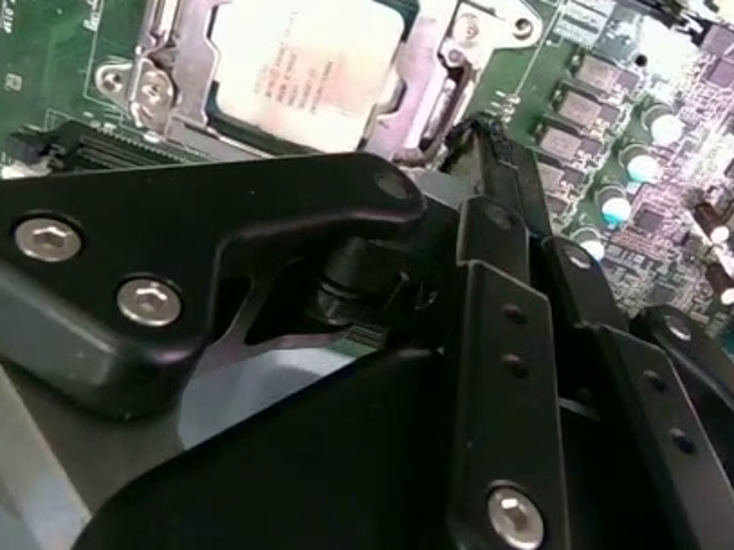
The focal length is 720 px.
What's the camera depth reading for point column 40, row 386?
The estimated depth of point column 40, row 386 from the camera is 0.074 m.

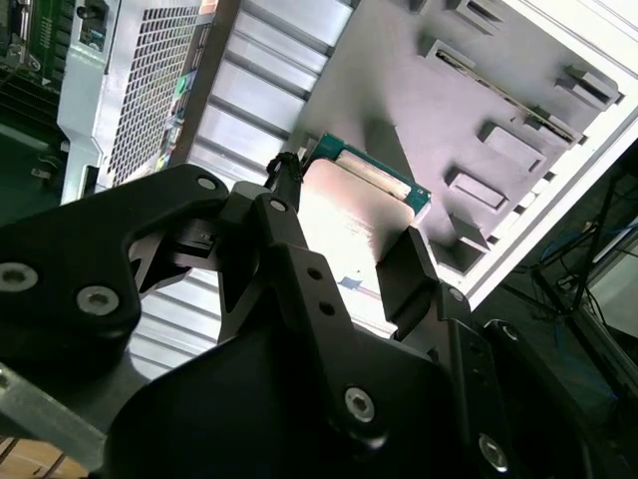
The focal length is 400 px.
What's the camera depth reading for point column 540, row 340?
The estimated depth of point column 540, row 340 from the camera is 1.602 m.

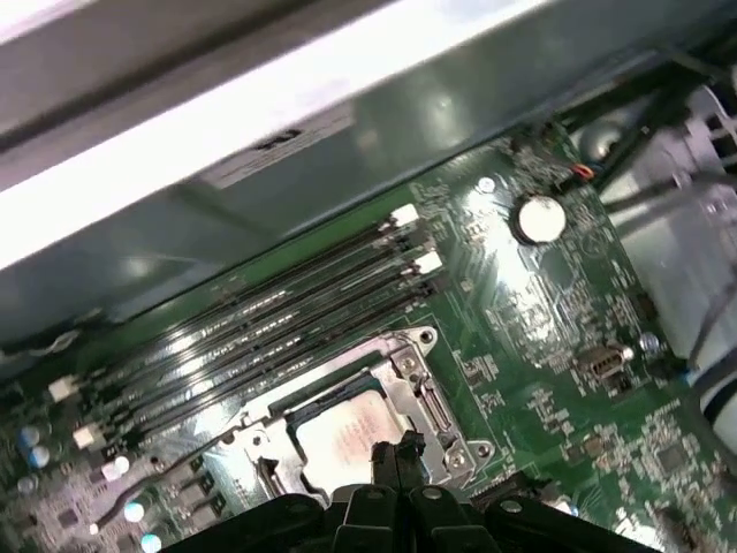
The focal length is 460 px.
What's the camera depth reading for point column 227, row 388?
The estimated depth of point column 227, row 388 from the camera is 0.192 m.

